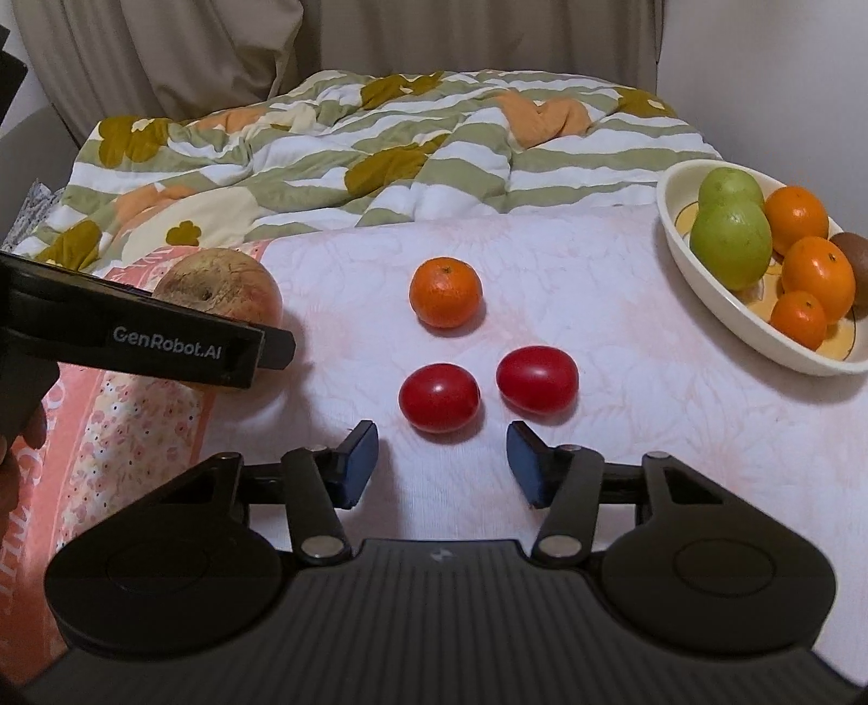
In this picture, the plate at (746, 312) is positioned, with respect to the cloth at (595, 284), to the right.
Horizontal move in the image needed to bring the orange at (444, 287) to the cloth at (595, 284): right.
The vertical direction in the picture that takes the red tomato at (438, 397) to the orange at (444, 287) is up.
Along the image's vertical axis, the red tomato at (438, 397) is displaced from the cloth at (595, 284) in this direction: down.
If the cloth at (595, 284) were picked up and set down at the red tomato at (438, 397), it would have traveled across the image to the left.
